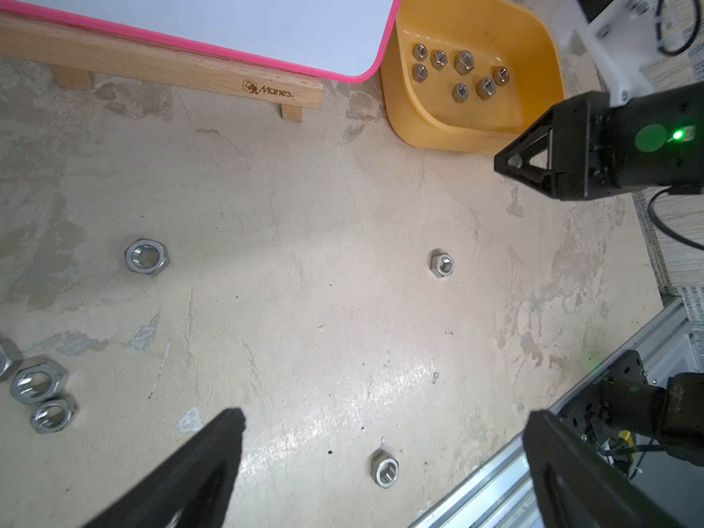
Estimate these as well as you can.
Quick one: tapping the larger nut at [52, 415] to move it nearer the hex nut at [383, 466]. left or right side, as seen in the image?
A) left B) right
A)
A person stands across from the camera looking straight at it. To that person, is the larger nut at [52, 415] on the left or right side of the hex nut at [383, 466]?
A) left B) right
B)
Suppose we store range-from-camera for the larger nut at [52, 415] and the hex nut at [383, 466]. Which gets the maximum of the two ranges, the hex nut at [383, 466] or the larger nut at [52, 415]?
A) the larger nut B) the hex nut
B)
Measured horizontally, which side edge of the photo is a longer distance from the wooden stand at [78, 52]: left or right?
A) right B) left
A)
